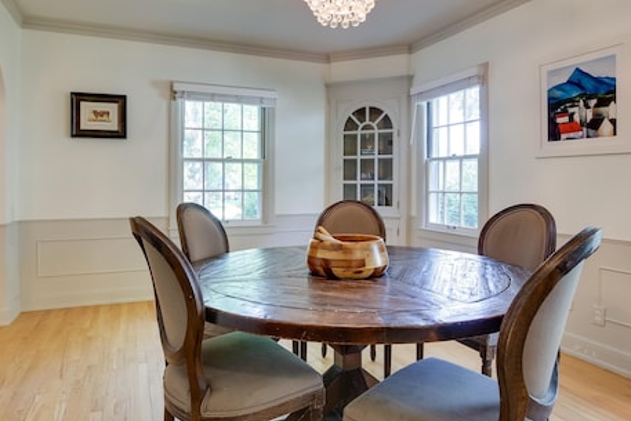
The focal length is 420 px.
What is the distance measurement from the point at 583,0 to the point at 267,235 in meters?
3.23

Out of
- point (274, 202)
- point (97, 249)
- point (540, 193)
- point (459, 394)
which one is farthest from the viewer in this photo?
point (274, 202)

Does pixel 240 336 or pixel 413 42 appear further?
pixel 413 42

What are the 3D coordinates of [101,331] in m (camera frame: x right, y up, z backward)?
(-1.63, -0.92, -3.14)

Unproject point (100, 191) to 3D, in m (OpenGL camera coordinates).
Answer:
(-1.99, 0.18, -3.75)

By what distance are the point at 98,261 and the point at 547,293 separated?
3.74 meters

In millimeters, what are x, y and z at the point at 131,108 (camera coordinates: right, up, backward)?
(-1741, 967, -3818)

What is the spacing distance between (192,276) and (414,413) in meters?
0.75

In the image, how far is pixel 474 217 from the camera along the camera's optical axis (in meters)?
3.83

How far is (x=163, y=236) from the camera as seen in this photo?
1.28 m

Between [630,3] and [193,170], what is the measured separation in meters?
3.53

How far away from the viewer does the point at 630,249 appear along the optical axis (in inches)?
106

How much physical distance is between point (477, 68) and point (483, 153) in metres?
0.71

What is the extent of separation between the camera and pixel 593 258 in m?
2.88

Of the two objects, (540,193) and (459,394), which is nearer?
(459,394)

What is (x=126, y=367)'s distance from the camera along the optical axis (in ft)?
8.48

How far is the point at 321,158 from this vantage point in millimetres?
4718

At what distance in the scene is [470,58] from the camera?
370cm

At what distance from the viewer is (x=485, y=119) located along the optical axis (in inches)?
142

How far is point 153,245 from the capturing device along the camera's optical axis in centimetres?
130

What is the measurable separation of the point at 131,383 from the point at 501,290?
2.02 metres

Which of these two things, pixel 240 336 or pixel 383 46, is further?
pixel 383 46

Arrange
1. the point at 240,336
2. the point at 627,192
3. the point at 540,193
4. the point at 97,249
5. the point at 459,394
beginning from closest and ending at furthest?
the point at 459,394
the point at 240,336
the point at 627,192
the point at 540,193
the point at 97,249
